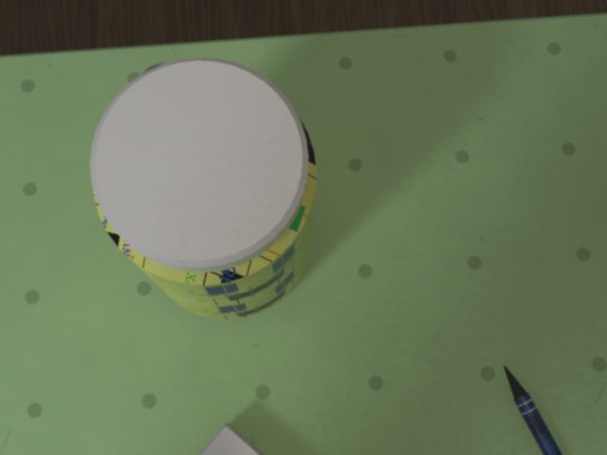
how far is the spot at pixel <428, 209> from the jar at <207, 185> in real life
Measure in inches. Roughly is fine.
7
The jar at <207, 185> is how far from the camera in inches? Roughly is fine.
12
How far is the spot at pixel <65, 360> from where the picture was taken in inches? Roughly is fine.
17
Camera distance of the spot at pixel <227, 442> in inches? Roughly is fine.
16
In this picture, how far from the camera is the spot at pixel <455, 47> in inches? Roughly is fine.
18
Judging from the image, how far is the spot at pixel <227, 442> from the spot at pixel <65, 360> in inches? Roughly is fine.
4
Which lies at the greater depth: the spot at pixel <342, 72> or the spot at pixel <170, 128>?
spot at pixel <342, 72>
